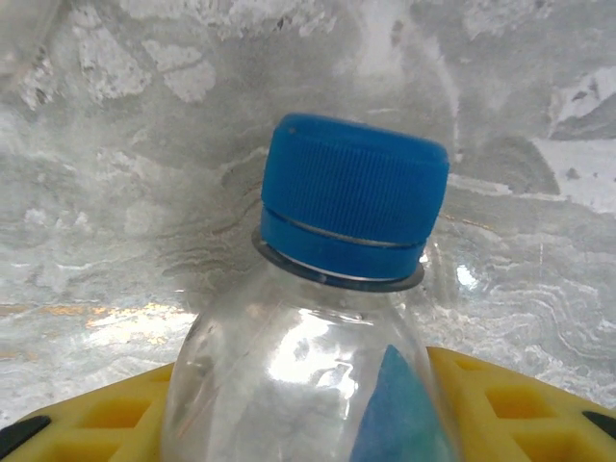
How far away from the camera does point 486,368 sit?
3.18 inches

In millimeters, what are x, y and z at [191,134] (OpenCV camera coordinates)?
(-29, -24, 92)

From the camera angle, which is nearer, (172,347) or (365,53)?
(365,53)

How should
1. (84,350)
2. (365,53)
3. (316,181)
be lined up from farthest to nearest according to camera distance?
(84,350)
(365,53)
(316,181)

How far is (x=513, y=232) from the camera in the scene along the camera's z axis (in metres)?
0.105

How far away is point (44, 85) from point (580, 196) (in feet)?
0.457

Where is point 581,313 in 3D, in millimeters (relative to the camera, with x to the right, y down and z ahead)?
(84, 25, 115)

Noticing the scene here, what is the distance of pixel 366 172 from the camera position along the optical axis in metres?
0.065

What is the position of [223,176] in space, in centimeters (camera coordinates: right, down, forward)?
(-2.2, -1.4, 9.6)

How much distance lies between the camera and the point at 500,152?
0.319 feet

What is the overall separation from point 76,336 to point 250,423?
0.077 meters

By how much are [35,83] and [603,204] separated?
149mm

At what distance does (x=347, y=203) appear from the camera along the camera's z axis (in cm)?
6.6

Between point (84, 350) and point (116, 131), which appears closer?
point (116, 131)

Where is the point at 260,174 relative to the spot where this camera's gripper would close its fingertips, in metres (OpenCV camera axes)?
(-0.014, -0.050, 0.003)

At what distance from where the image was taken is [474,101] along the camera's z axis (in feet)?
0.303

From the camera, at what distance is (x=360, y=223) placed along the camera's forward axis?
0.067 metres

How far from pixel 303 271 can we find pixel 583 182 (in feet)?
0.272

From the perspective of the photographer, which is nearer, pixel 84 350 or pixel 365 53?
pixel 365 53

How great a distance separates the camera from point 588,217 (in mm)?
104

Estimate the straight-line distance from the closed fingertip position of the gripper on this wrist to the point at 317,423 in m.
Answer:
0.033

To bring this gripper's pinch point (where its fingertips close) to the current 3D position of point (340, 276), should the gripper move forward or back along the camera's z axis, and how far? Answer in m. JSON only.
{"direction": "back", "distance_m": 0.021}

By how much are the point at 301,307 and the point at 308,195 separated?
2.2cm

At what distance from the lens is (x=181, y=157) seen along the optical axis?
0.307 ft

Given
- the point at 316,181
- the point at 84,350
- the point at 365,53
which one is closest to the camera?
the point at 316,181

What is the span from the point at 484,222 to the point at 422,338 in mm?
40

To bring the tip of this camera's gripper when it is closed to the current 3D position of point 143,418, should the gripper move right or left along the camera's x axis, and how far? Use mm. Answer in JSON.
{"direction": "left", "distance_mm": 29}
